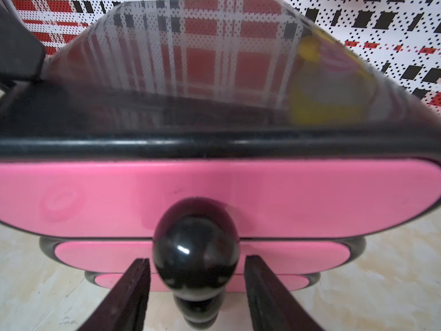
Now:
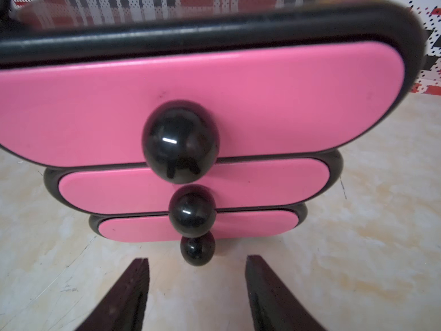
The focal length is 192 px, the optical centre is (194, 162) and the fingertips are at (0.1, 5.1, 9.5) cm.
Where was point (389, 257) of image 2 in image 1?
[389, 292]
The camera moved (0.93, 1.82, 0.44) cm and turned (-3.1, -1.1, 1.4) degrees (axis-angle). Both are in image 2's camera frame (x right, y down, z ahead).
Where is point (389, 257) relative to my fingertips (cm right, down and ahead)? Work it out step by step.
Match in image 1: (389, 292)
Lens distortion: small, but non-square pixels can throw off triangulation
Depth by eye ≈ 18.5 cm
Right of the camera ≈ 18.8 cm
Down from the camera ≈ 8.6 cm
Offset = (right, down, depth) - fingertips = (18.8, 8.6, 18.5) - (0.1, 5.1, 9.5) = (18.7, 3.5, 9.0) cm
If I closed now, would that point be between the fingertips? no
